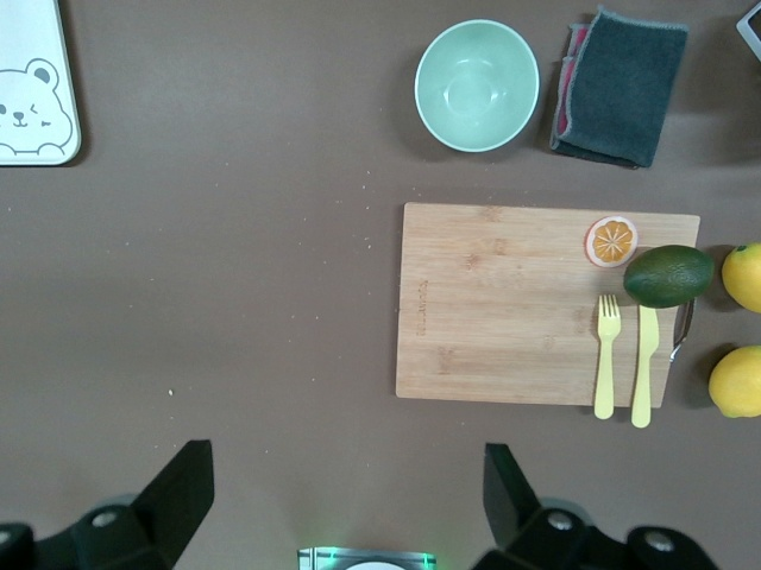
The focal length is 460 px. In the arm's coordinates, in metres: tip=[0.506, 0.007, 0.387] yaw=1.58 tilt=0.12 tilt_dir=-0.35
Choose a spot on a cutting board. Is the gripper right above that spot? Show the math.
Cutting board: at (501, 290)
Going straight down, the gripper lands at: (384, 264)
Offset right in the picture ≈ 0.135 m
Offset up in the picture ≈ -0.028 m
Picture right, in the arm's axes = (cos(yaw), sin(yaw)) = (cos(1.58), sin(1.58)) = (-0.009, 1.000)
Picture up, in the arm's axes = (-sin(yaw), cos(yaw)) = (-1.000, -0.009)
Move = offset right * picture right + offset up * picture up = 0.135 * (-0.009, 1.000) + (-0.028) * (-1.000, -0.009) = (0.027, 0.135) m
Target = tip + move = (0.506, 0.007) + (0.027, 0.135) = (0.533, 0.142) m
Distance to move = sqrt(0.027^2 + 0.135^2) = 0.138 m
Lined up (within 0.02 m)? 0.138 >= 0.02, so no
